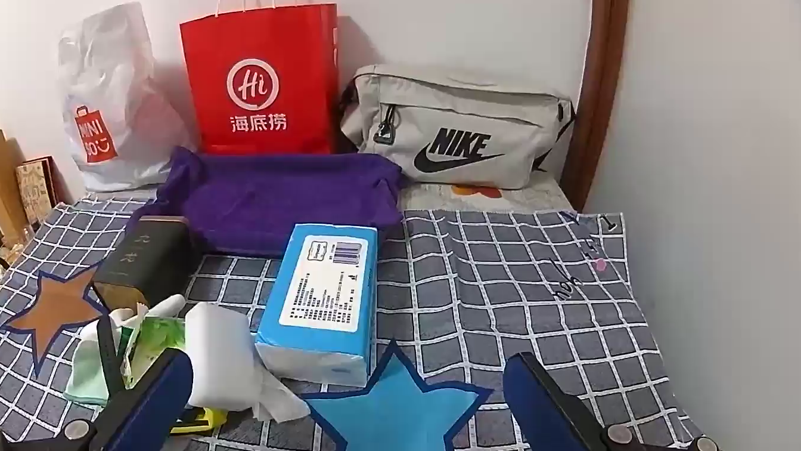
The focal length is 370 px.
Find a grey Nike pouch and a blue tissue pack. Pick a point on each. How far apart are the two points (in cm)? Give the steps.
Grey Nike pouch: at (445, 125), depth: about 51.5 cm
Blue tissue pack: at (316, 330), depth: about 28.7 cm
Difference across the image: about 30.1 cm
Depth difference = 51.5 - 28.7 = 22.8 cm
Distance = sqrt(difference across the image^2 + depth difference^2) = sqrt(30.1^2 + 22.8^2) = 37.8 cm
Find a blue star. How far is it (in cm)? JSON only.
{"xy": [392, 432], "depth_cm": 26.8}
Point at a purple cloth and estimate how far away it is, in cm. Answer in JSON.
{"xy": [243, 203], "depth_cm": 52.8}
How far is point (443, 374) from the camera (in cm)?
30.2
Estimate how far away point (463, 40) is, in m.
0.56
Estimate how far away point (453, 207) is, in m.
0.52
